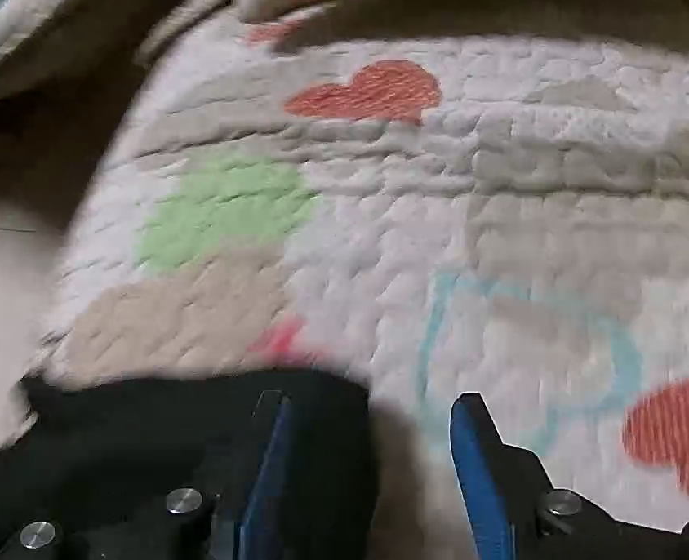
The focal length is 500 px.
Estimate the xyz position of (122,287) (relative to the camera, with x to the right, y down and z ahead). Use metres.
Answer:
(-0.124, 0.005, 0.261)

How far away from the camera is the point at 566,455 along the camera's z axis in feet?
0.589

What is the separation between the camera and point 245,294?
0.240 metres

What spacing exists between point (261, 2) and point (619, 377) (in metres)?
0.309

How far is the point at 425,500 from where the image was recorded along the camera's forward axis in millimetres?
183

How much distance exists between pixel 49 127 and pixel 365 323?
114.2 centimetres

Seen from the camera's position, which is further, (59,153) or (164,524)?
(59,153)

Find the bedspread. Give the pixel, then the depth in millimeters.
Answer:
[540, 219], 231 millimeters

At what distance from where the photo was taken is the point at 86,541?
0.067m

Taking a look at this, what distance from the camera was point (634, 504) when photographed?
162 mm

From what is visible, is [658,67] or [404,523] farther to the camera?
[658,67]

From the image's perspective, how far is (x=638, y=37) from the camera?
26.8 cm

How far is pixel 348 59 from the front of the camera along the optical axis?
31.1cm

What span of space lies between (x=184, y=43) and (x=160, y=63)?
0.037 metres

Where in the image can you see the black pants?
(115, 464)

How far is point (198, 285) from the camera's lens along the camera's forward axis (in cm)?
24.8

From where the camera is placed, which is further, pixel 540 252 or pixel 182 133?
pixel 182 133

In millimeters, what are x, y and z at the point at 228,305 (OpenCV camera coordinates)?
(-56, 12, 238)

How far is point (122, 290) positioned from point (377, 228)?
0.472ft
